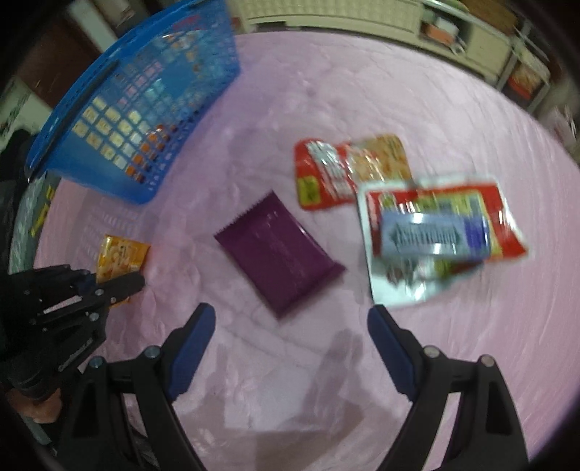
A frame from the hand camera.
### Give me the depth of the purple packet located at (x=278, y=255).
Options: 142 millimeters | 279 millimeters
142 millimeters

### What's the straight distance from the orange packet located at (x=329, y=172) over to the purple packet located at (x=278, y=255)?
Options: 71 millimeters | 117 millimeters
71 millimeters

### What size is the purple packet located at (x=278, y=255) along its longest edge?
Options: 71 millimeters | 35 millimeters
71 millimeters

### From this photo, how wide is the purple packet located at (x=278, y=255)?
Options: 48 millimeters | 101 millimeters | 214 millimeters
48 millimeters

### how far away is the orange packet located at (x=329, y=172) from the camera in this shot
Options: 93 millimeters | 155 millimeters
155 millimeters

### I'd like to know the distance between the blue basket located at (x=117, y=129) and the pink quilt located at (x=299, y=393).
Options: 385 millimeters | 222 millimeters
222 millimeters

